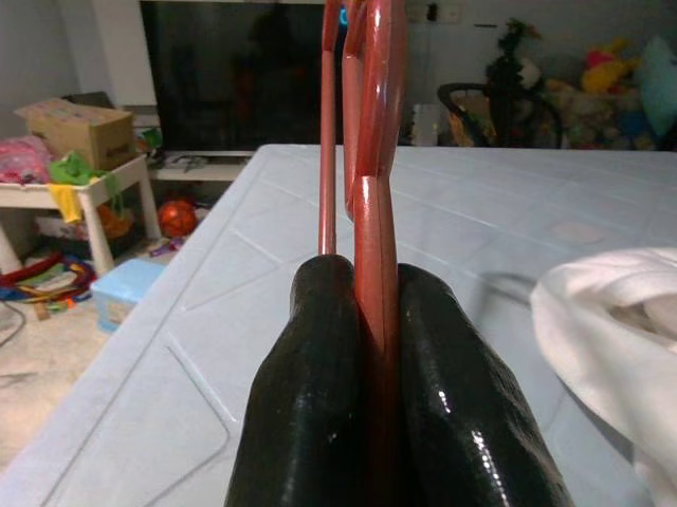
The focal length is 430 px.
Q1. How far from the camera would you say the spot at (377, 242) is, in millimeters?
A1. 81 mm, roughly.

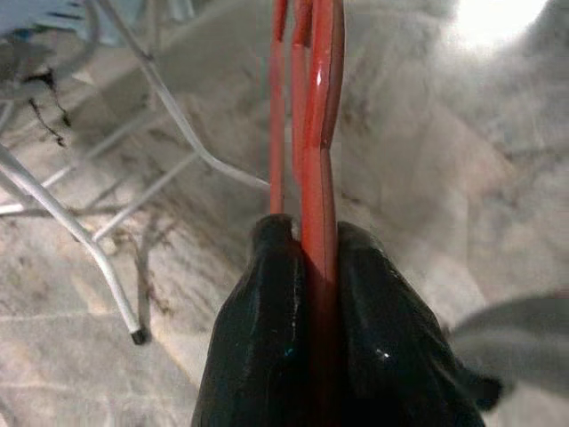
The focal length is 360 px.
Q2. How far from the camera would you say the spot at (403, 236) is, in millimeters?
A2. 939 mm, roughly.

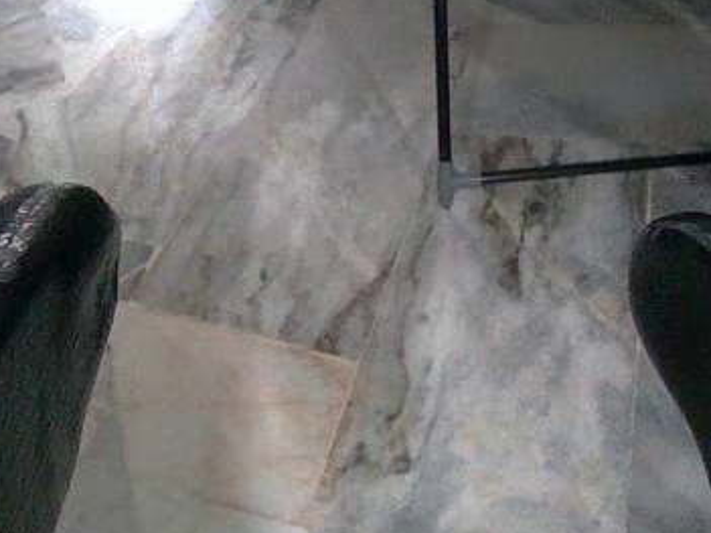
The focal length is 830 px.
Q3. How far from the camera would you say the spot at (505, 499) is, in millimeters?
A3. 870 mm, roughly.

